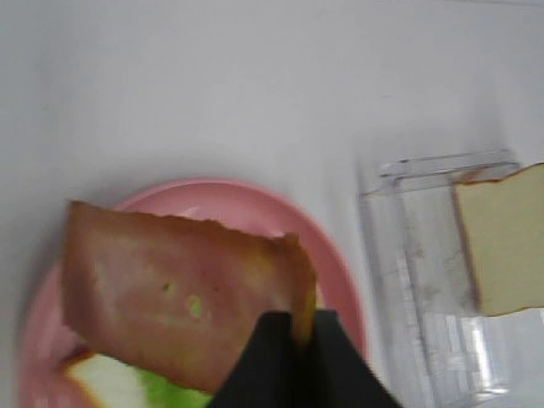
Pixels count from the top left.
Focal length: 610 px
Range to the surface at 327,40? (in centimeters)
45.6

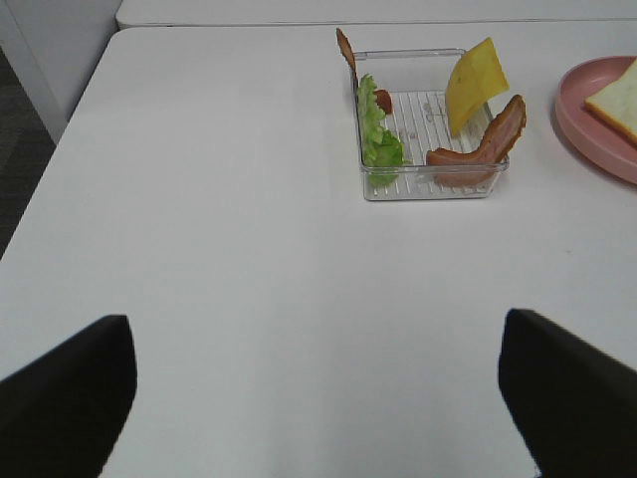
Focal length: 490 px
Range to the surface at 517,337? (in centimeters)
11.3

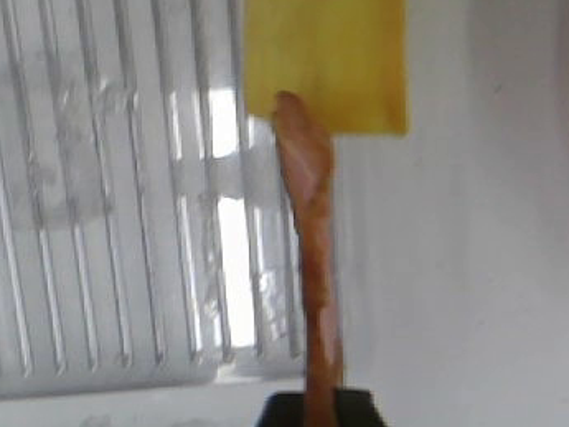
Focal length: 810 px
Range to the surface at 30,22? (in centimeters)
24.5

